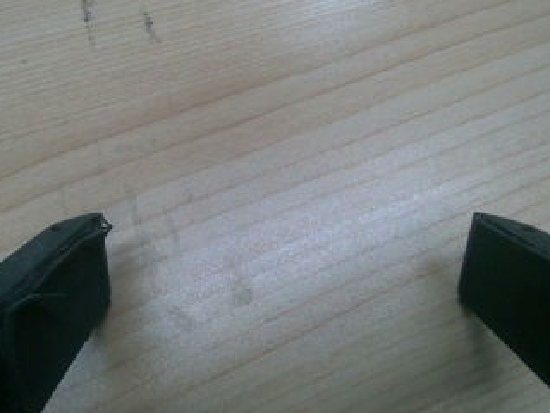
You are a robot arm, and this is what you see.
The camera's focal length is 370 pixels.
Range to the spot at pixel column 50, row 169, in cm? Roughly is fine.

The range from the camera to the spot at pixel column 50, row 169 is 11cm.

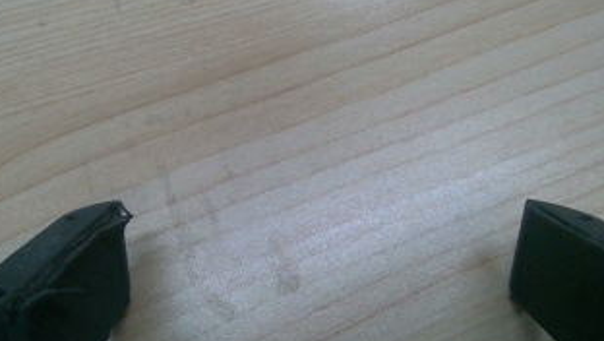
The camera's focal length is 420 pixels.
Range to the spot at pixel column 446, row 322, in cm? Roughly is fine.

The range from the camera to the spot at pixel column 446, row 322 is 10cm.

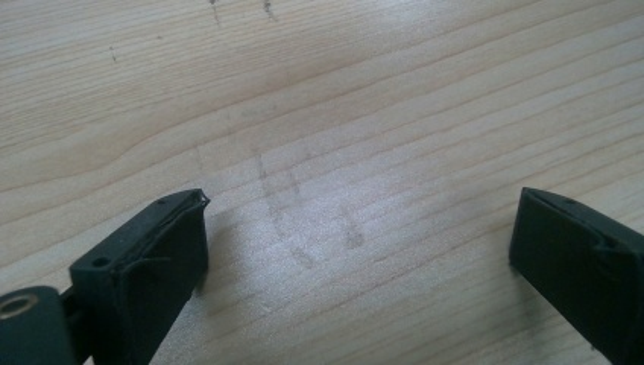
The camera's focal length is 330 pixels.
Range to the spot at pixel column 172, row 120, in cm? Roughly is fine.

The range from the camera to the spot at pixel column 172, row 120 is 12cm.

